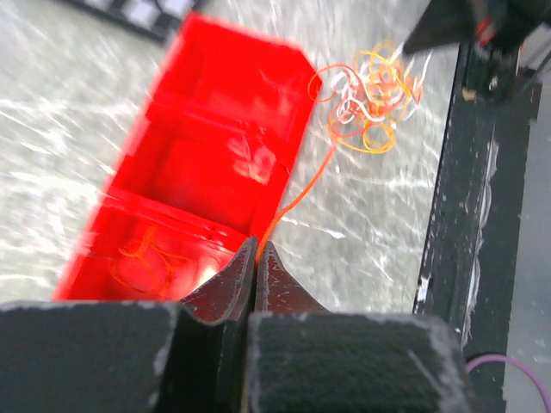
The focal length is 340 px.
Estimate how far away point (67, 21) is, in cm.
48.7
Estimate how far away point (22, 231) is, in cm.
41.9
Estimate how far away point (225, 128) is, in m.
0.373
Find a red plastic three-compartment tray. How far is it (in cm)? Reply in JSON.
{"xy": [198, 185], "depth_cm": 43.8}
